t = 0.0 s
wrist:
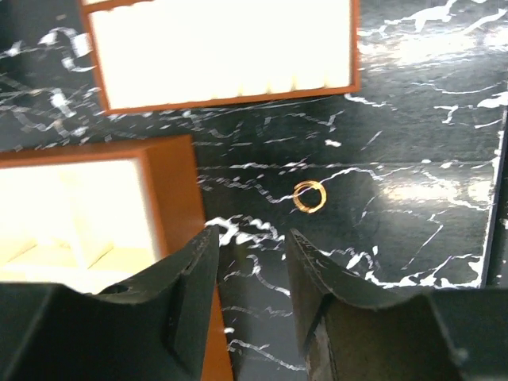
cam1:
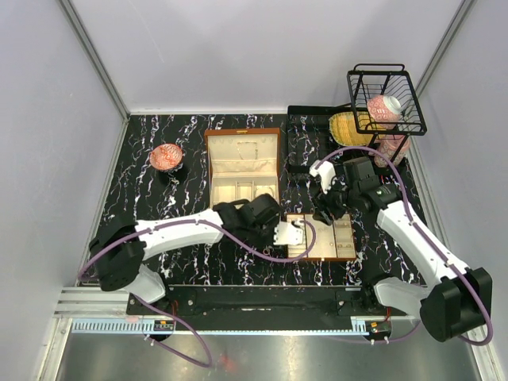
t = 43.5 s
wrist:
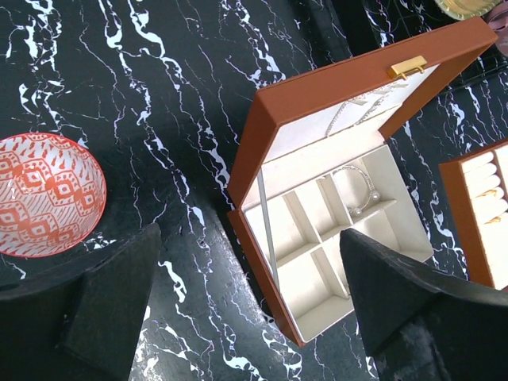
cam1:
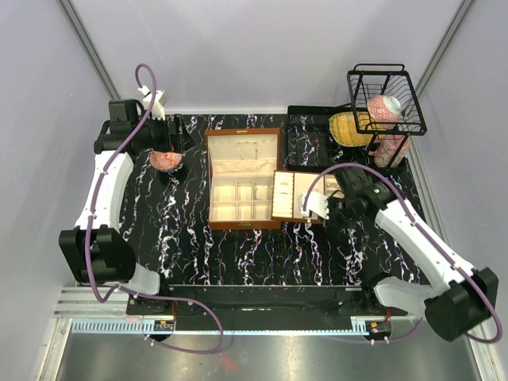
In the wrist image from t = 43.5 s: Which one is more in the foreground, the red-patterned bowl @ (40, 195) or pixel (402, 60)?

pixel (402, 60)

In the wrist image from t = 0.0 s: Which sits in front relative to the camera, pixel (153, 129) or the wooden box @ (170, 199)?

wooden box @ (170, 199)

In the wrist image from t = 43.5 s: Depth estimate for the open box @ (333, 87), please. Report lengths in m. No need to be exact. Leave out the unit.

0.21

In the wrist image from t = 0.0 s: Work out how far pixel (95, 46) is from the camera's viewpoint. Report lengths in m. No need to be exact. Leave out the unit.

0.19

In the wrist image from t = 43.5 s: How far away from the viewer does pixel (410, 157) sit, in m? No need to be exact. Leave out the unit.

0.51

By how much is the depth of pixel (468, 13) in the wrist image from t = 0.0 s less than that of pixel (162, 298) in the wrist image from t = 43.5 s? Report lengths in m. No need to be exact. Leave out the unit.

0.21

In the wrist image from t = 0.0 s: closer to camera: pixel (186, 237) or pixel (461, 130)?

pixel (461, 130)

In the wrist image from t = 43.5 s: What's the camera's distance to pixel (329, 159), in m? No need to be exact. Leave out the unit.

0.38

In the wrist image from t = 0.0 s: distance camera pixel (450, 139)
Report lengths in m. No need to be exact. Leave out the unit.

0.17

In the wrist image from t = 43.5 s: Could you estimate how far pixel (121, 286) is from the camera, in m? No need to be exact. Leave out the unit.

0.10

